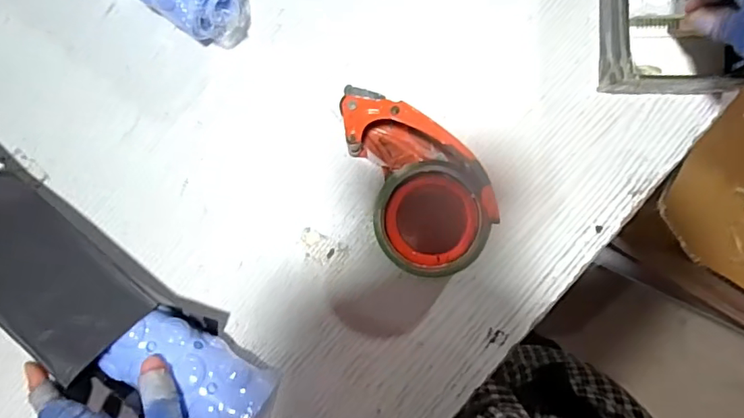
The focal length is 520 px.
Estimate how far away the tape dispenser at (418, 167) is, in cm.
42.6
